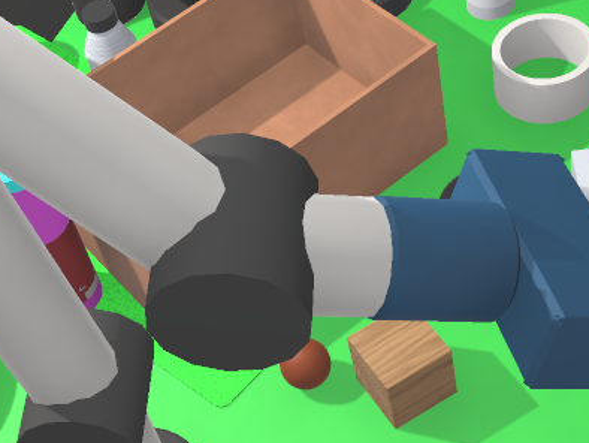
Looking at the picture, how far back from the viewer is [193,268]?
1.966 feet

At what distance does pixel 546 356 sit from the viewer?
65.0 cm

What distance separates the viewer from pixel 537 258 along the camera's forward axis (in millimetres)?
666

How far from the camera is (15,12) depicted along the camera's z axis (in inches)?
72.67

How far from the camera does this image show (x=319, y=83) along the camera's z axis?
1256 mm

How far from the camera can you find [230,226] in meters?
0.611

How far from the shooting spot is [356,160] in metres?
1.111

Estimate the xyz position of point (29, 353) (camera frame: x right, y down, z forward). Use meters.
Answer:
(-0.157, 0.078, 0.794)

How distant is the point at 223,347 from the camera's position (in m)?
0.640

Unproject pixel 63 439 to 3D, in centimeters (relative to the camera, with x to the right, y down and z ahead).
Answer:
(-14.5, 13.7, 84.3)

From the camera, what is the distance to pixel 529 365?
2.158 ft
